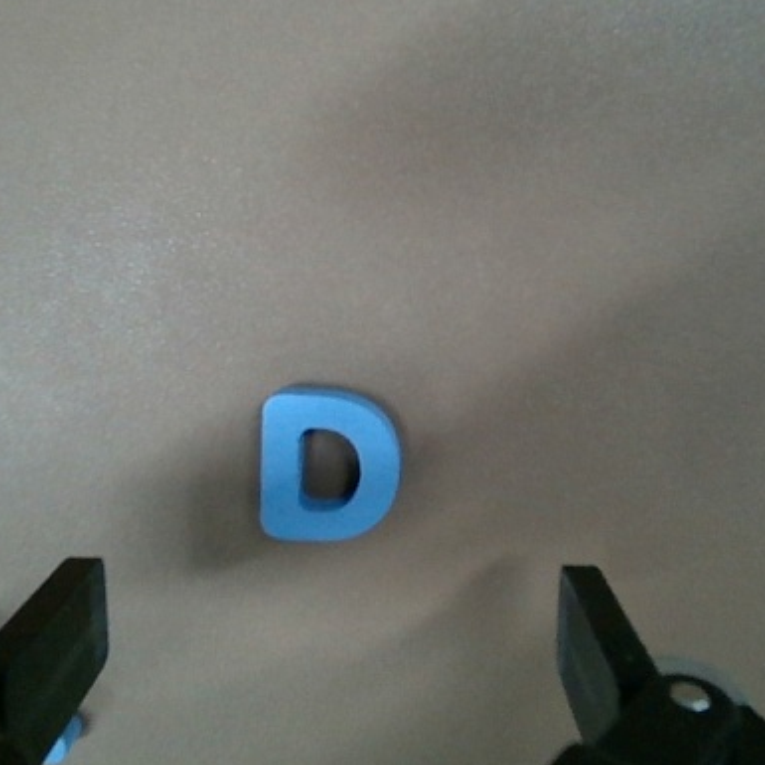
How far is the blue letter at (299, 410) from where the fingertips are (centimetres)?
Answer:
About 4.2 cm.
